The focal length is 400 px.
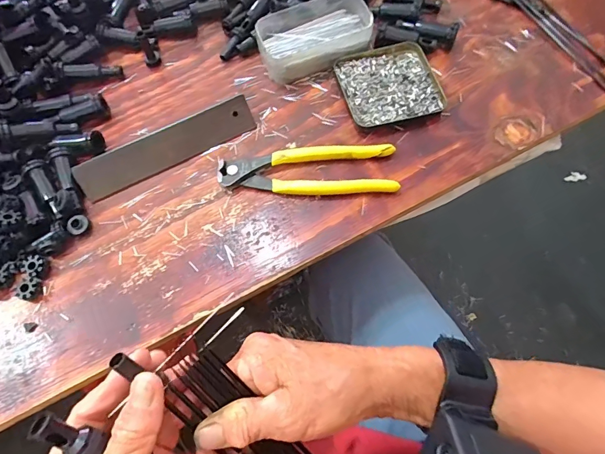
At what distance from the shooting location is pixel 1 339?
13.16 inches

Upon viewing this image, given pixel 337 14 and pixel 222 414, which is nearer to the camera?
pixel 222 414

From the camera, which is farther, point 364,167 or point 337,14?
point 337,14

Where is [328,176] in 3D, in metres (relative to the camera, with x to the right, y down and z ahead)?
(0.025, -0.048, 0.380)

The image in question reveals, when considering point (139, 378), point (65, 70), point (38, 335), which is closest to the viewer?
point (139, 378)

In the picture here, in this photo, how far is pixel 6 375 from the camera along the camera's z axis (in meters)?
0.323

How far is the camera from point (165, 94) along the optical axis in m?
0.427

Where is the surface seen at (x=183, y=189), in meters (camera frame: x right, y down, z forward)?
(-0.115, -0.036, 0.382)

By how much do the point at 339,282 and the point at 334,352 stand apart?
22.3 centimetres

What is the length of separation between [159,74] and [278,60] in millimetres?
142

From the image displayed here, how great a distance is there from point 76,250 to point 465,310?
92.1 cm

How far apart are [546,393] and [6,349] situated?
40.9 cm

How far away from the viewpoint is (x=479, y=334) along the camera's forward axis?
38.26 inches

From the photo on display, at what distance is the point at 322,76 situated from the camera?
16.94 inches

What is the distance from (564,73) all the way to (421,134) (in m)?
0.168

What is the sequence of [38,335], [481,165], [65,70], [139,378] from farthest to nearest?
[65,70] > [481,165] > [38,335] > [139,378]

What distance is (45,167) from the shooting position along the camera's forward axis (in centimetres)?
38.1

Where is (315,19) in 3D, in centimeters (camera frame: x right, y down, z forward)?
(1.4, -22.7, 43.5)

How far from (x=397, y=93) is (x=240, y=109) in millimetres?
162

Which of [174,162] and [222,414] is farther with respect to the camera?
[174,162]

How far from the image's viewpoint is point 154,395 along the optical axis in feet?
0.728

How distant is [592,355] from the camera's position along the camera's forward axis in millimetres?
924

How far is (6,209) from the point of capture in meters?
0.351
